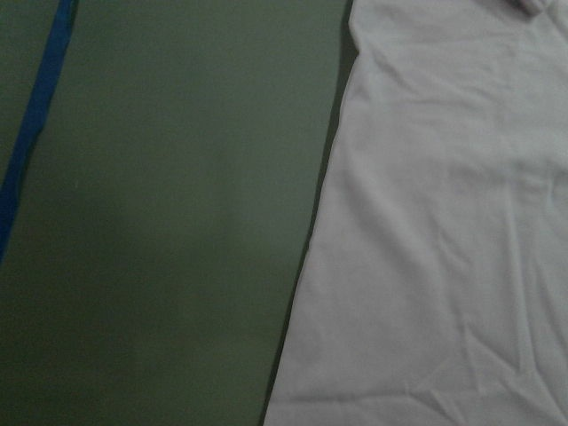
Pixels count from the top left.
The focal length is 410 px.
Of the two, pixel column 522, row 327 and pixel column 143, row 372, the farther is pixel column 522, row 327.
Pixel column 546, row 374 is at a depth of twenty-two centimetres.
In the real scene, pixel column 143, row 372 and pixel column 419, row 409 are separated by fourteen centimetres, point to point.
